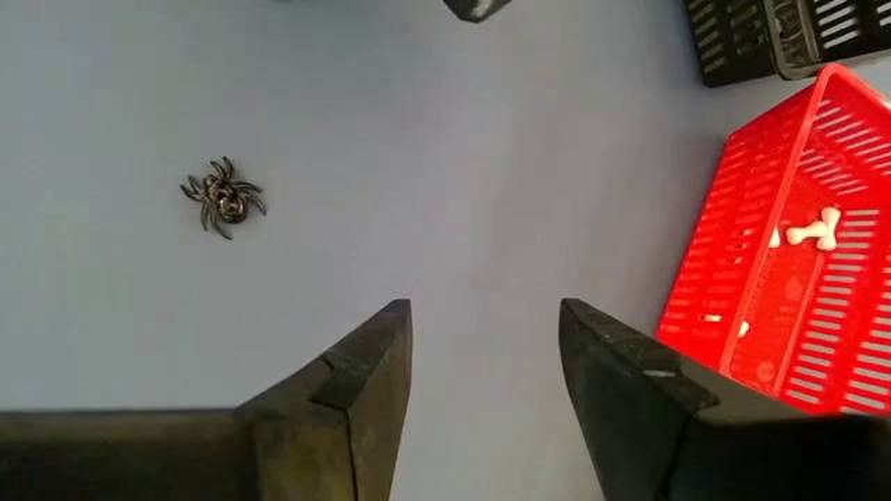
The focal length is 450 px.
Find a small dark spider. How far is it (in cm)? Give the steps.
Position in the image: (224, 194)
Edge pixels: (200, 213), (249, 183)
Span in pixels = sqrt((249 - 200)**2 + (213 - 183)**2) = 57 px
Actual span ~ 2.3 cm
Depth = focal length * actual span / span in pixels = 450 * 2.3 / 57 = 18.2 cm
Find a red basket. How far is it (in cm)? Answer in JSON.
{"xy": [787, 146], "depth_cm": 19.7}
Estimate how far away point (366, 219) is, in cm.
20.3
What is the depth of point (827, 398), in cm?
23.3
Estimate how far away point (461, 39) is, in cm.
21.8
